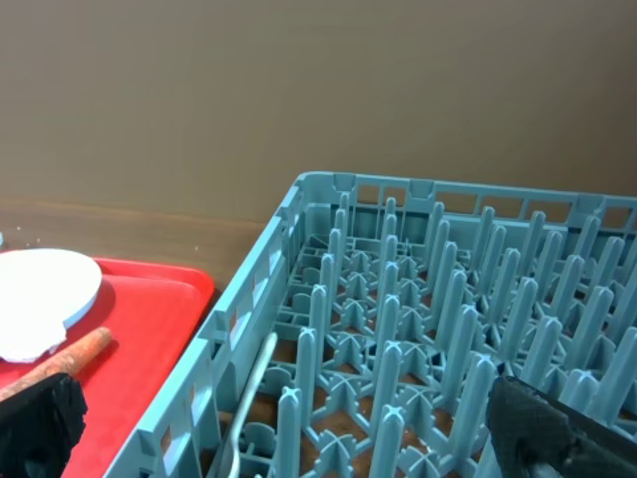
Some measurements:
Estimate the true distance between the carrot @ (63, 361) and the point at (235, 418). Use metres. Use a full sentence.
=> Taking depth into account, the carrot @ (63, 361) and the point at (235, 418) are 0.151 metres apart.
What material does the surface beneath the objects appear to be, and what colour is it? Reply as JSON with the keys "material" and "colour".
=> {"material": "wood", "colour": "brown"}
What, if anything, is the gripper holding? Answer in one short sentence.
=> The gripper isn't holding anything.
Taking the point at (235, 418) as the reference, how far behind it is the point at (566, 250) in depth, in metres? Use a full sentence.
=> How much farther the point at (566, 250) is than the point at (235, 418) from the camera: 0.240 metres.
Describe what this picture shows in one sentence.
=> Between two black gripper fingers, a blue-green plastic dish rack with rows of upright pegs stands beside a red tray holding a white plate and an orange carrot-like object.
